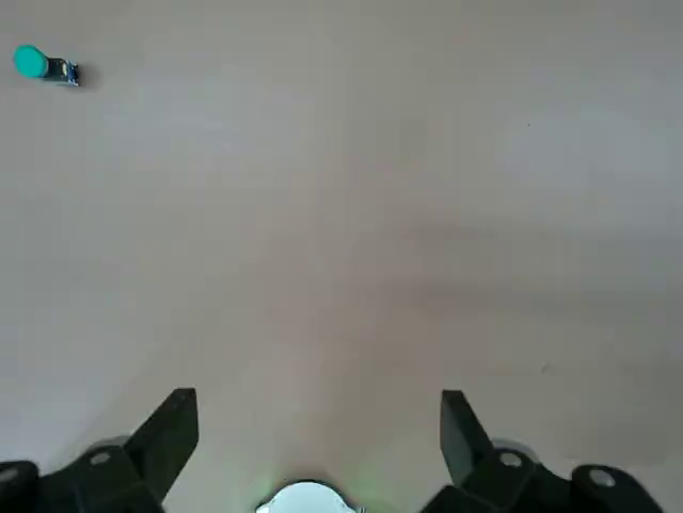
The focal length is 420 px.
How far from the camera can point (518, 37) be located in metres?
0.58

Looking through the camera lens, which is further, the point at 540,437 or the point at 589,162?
the point at 540,437

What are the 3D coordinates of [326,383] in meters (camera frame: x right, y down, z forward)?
(-0.029, 0.203, 0.696)

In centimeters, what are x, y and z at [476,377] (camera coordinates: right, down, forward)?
(22.3, 19.3, 69.2)

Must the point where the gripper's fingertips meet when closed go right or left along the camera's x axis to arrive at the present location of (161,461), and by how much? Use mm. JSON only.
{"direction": "left", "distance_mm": 43}

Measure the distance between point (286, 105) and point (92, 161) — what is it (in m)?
0.31

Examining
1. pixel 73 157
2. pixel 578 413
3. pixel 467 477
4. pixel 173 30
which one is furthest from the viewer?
pixel 578 413

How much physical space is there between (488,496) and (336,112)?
0.59 m

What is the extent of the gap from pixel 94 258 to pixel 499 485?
713 millimetres

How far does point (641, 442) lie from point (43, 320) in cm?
104.0

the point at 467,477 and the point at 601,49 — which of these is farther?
the point at 601,49

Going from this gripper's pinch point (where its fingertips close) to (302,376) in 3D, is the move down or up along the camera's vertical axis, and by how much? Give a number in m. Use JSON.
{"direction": "down", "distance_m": 0.141}

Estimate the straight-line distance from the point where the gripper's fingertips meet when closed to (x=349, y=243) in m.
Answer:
0.50

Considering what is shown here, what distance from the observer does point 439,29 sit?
0.58 meters

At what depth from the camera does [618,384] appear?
27.29 inches

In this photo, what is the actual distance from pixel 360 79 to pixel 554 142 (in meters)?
0.30

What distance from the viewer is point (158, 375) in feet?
2.28

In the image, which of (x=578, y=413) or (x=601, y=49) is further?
(x=578, y=413)

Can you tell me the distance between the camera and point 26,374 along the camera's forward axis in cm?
69.7

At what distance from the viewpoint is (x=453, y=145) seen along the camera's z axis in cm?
61.4

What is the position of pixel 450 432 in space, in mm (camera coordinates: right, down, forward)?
(34, 54, 131)

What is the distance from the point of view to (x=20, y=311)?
67.4 cm

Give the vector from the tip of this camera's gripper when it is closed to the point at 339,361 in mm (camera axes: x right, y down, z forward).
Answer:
(3, 114, 532)

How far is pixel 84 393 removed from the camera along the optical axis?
705mm

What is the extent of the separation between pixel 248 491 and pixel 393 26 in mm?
800

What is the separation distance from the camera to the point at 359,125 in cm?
60.9

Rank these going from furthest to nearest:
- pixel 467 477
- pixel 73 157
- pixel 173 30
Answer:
pixel 73 157, pixel 173 30, pixel 467 477
